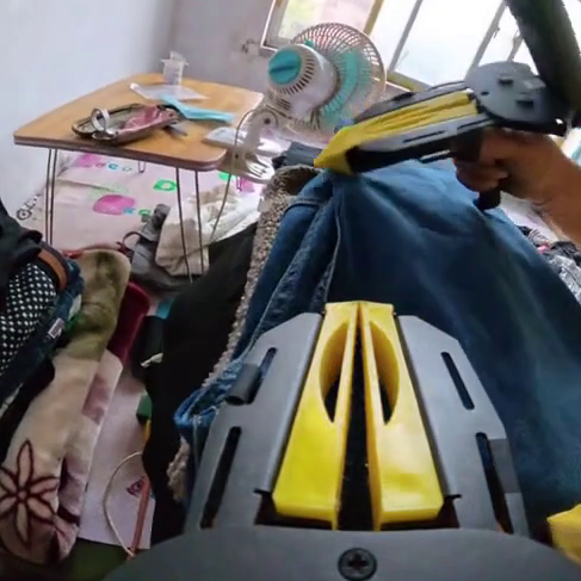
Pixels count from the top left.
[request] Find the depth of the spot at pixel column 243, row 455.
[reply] Approximately 0.070 metres.
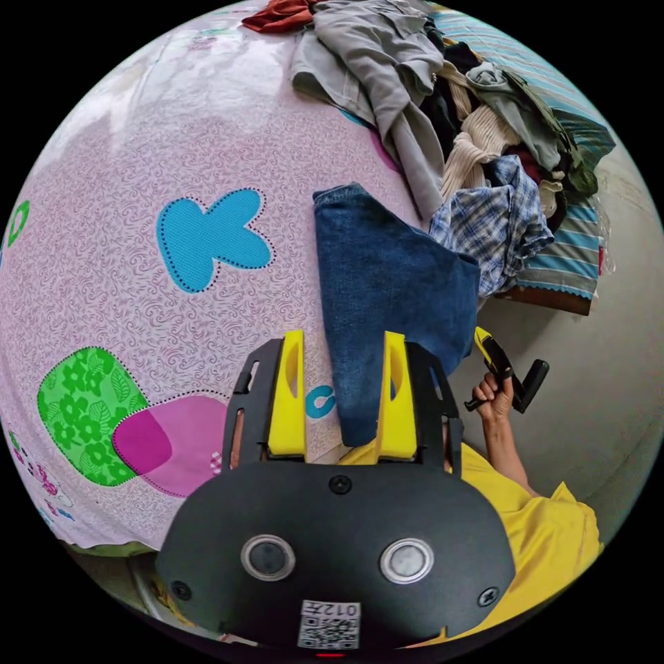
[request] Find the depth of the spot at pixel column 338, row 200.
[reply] Approximately 0.140 metres.
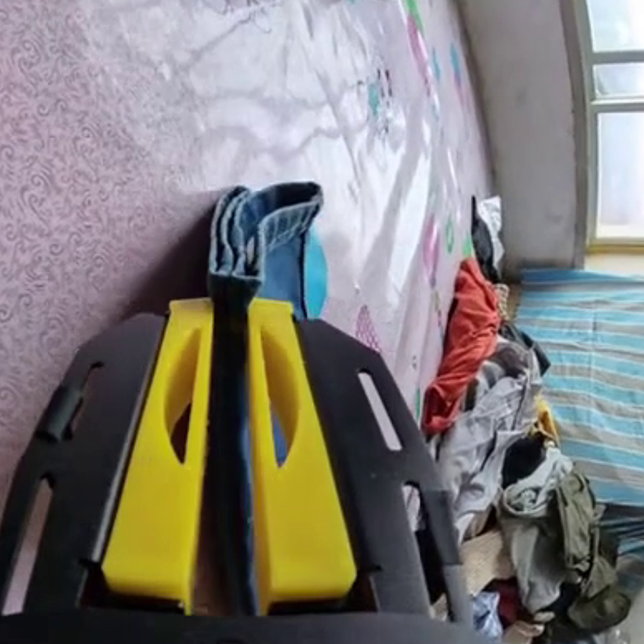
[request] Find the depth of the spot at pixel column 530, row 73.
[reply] Approximately 1.822 metres.
